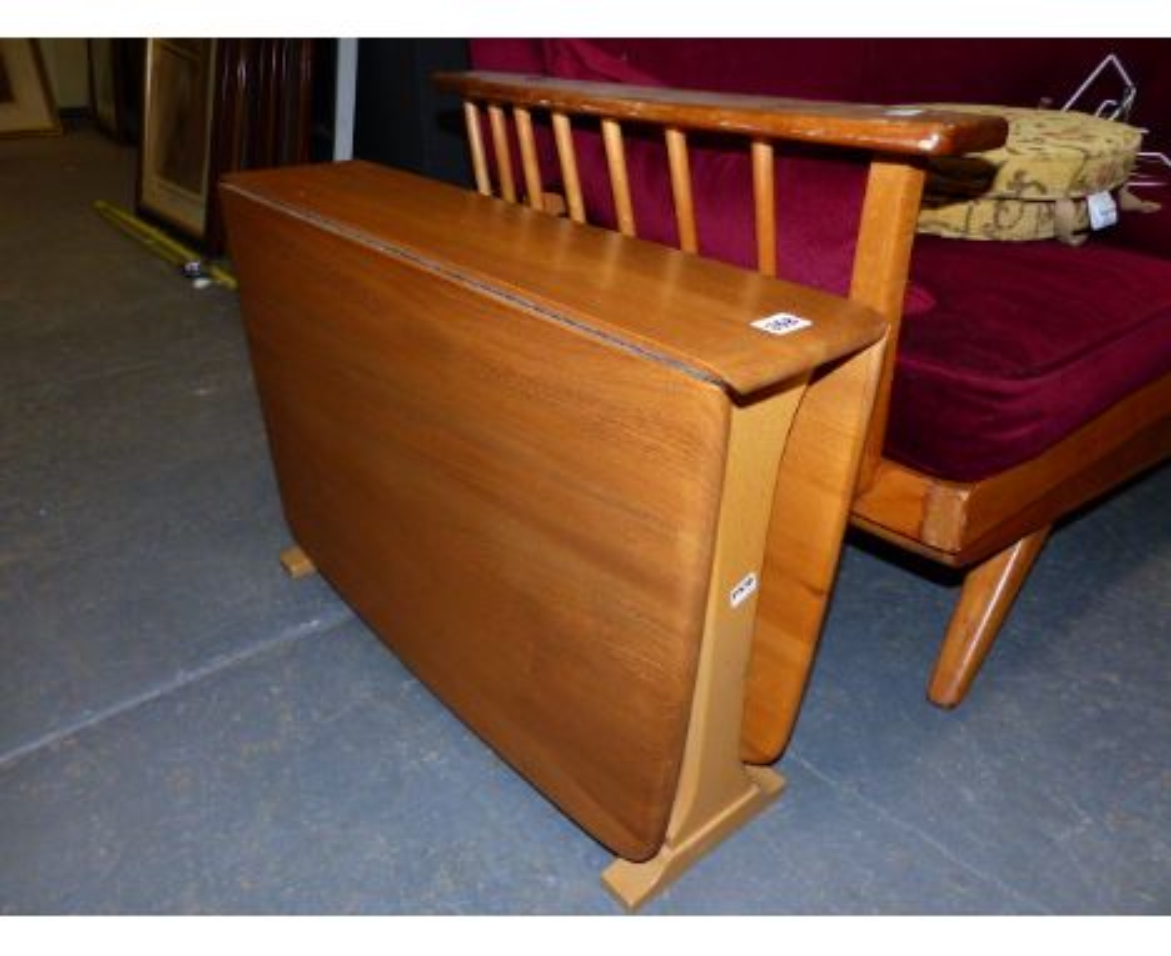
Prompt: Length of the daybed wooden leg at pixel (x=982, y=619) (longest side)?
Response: 0.9 ft

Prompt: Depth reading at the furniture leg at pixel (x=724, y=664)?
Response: 4.9 ft

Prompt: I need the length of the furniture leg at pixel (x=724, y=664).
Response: 1.8 ft

